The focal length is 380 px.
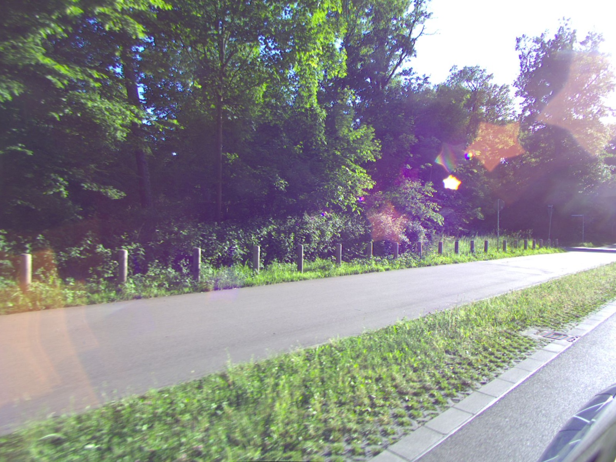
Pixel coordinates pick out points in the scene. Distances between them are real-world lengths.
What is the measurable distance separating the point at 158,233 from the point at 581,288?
10265 millimetres

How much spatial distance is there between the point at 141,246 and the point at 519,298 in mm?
8106

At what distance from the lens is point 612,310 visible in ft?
25.0

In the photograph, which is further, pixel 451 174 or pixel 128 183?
pixel 451 174

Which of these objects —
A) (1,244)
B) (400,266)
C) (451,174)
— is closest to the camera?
(1,244)

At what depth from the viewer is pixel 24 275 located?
22.8ft

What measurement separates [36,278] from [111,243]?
1.85m

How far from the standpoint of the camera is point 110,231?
874cm

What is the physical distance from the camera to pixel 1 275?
20.8 ft

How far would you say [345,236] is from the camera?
1385 cm

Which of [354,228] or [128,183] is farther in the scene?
[128,183]

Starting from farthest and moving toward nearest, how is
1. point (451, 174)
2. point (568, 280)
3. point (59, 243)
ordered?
point (451, 174) > point (568, 280) > point (59, 243)

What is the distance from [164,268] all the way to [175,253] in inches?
42.1

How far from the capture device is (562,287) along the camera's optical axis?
941 cm

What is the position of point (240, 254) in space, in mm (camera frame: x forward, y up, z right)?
(10191, -613, -1814)

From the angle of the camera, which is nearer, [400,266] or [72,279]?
[72,279]

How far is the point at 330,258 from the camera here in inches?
505

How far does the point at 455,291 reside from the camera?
9.14 meters

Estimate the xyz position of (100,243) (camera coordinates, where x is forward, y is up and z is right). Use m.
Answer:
(7.75, -0.25, -4.38)

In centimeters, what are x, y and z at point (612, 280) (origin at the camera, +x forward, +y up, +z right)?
(1184, -138, 882)

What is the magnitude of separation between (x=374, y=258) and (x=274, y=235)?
14.9ft

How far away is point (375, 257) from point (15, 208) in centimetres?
1049

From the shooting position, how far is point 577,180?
4193cm
